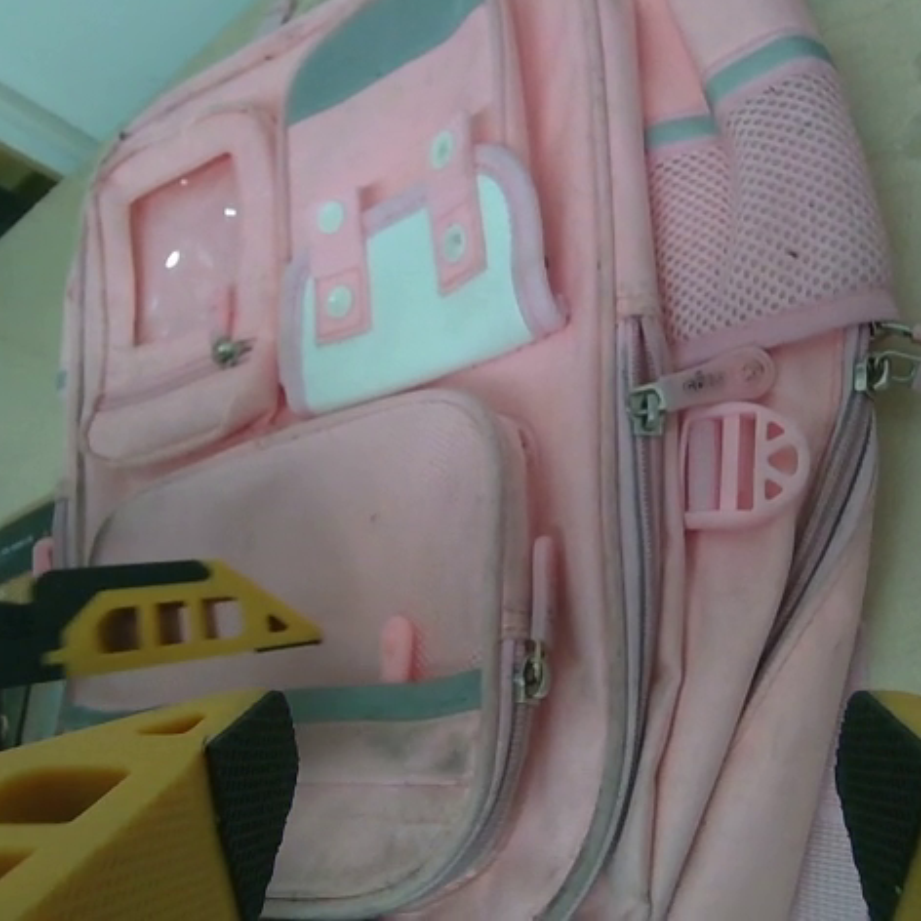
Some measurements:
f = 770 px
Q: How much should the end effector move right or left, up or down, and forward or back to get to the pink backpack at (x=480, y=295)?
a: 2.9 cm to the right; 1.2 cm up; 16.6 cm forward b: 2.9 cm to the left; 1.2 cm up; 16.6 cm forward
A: b
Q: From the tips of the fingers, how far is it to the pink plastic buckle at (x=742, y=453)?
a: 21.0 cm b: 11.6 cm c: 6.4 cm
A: b
